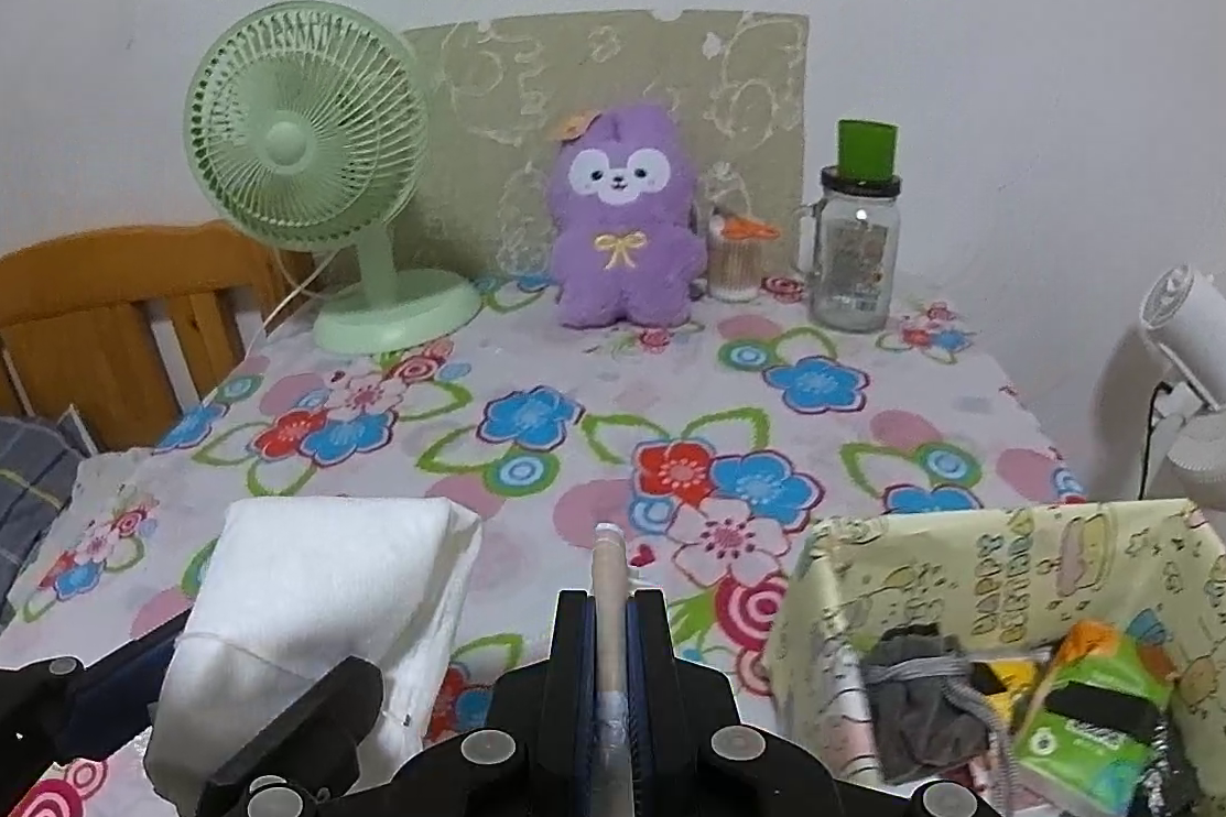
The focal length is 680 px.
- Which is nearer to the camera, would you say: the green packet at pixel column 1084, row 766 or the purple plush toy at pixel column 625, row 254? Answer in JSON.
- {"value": "green packet"}
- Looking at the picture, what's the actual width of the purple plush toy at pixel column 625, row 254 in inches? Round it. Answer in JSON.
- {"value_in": 5}
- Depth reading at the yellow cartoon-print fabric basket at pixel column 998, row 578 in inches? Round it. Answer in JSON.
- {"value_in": 9}
